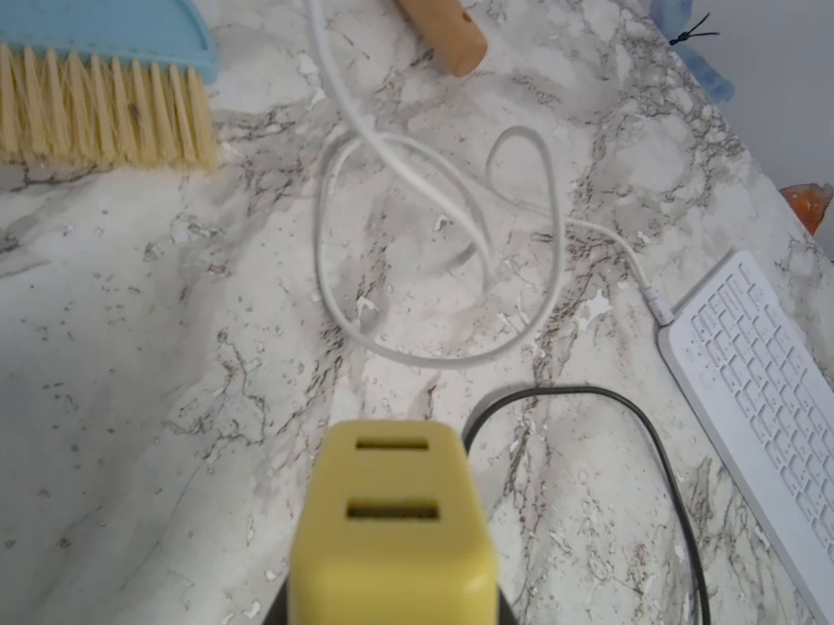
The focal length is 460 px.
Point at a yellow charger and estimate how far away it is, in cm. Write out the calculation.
Location: (393, 591)
Opposite edges: (290, 569), (497, 569)
Size in pixels = 497 - 290 = 207 px
Actual size ≈ 2.5 cm
Depth = focal length * actual size / size in pixels = 460 * 2.5 / 207 = 5.6 cm
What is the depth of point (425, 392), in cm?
19.4
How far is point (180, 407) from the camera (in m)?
0.151
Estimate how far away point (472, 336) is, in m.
0.214
